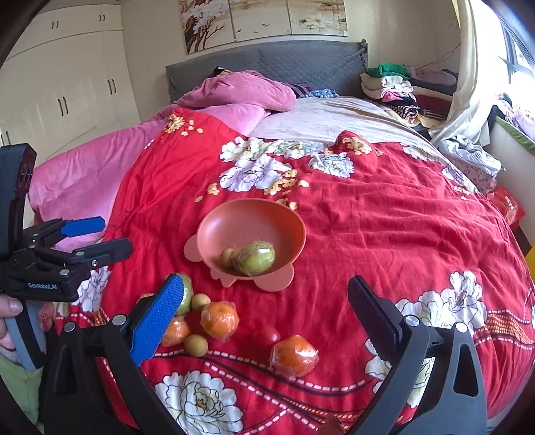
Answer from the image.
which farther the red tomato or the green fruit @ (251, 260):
the green fruit
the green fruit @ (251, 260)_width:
5.3cm
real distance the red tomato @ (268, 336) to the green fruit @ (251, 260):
9.1cm
